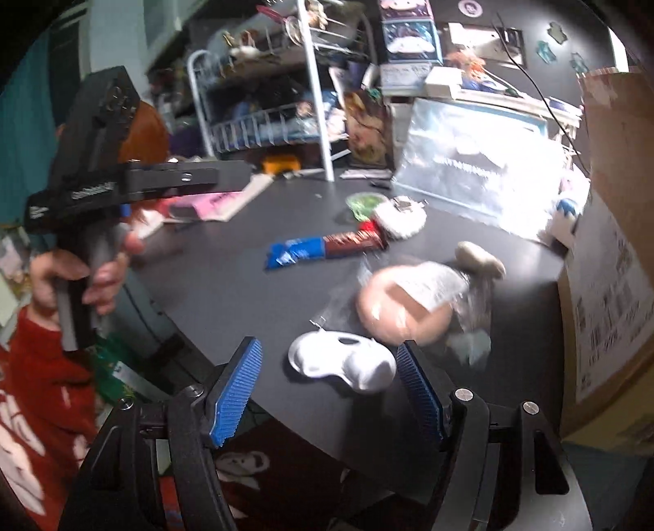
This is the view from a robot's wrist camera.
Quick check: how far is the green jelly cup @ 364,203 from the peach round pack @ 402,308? 16.5 cm
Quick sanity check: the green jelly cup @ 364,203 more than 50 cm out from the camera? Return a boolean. False
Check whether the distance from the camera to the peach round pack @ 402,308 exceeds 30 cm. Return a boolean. False
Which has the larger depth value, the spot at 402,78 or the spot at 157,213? The spot at 157,213
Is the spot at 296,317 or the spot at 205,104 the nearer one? The spot at 296,317
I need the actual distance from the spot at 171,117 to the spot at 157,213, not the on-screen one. 49.9 cm
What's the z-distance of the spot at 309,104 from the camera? 38.7 cm
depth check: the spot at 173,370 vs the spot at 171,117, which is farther The spot at 173,370
